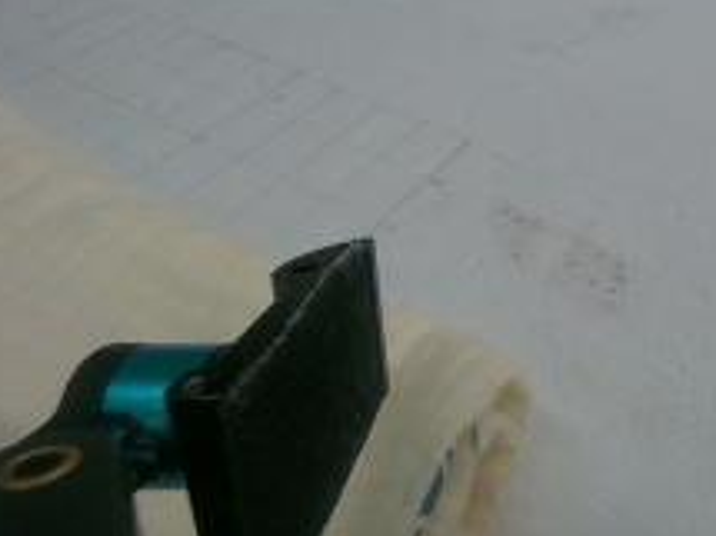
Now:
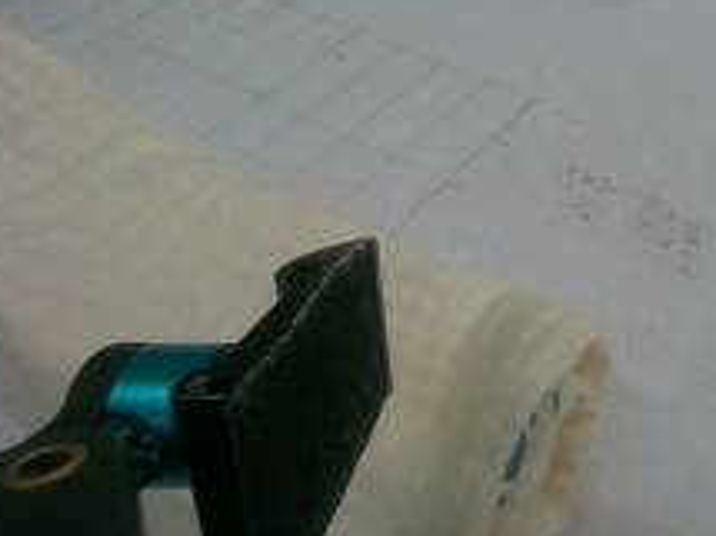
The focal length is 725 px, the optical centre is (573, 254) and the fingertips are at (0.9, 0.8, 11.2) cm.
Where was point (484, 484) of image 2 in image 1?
[401, 519]
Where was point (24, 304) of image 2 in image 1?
out of view
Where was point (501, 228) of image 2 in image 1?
[433, 267]
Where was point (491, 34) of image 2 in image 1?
[430, 77]
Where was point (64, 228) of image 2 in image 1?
out of view
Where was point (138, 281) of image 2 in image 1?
[63, 323]
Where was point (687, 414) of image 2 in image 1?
[608, 447]
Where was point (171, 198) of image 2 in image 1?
[101, 239]
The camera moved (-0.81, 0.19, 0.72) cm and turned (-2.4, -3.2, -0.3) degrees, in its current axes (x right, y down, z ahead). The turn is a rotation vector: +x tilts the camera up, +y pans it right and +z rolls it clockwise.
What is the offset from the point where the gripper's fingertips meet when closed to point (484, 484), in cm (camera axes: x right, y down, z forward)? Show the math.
In image 1: (401, 519)
Lens distortion: small
Without the rotation = (401, 519) rotated by (2.4, 3.2, 0.3) degrees = (444, 481)
Disparity in x = 444 − 484 = -40 px
Pixels from centre = 444 − 573 = -129 px
Depth = (focal length × move right − pixels from centre × move ahead) / disparity = (725 × (-0.81) − (-129) × 0.72) / (-40) = (-587.25 − (-92.88)) / (-40) = -494.37 / (-40) = 12.4 cm
Right of the camera = (x − centre x) × depth / focal length = (484 − 573) × 12.4 / 725 = -1.5 cm
Down from the camera = (y − centre y) × depth / focal length = (484 − 254) × 12.4 / 725 = 3.9 cm
From the fingertips = (right, down, depth) − fingertips = (-1.5, 3.9, 12.4) − (0.9, 0.8, 11.2) = (-2.4, 3.1, 1.2) cm
Between the fingers? no
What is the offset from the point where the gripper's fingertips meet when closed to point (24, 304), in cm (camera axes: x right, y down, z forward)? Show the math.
In image 1: out of view, so can't triangulate
Depth ≈ 15.7 cm
Right of the camera = (x − centre x) × depth / focal length = (24 − 573) × 15.7 / 725 = -11.9 cm
Down from the camera = (y − centre y) × depth / focal length = (304 − 254) × 15.7 / 725 = 1.1 cm
From the fingertips = (right, down, depth) − fingertips = (-11.9, 1.1, 15.7) − (0.9, 0.8, 11.2) = (-12.8, 0.3, 4.5) cm
Between the fingers? no
